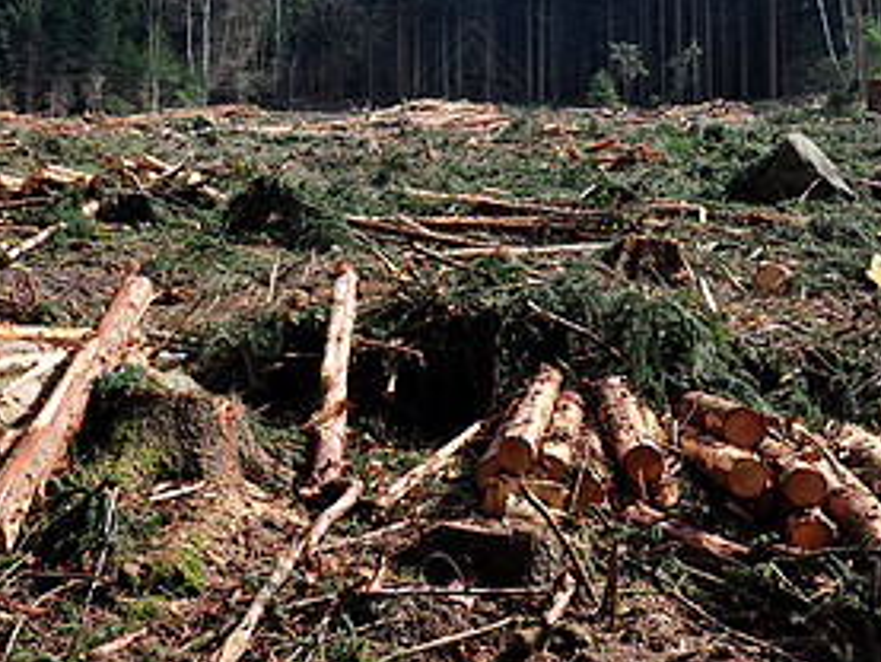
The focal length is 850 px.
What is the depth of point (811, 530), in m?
3.55
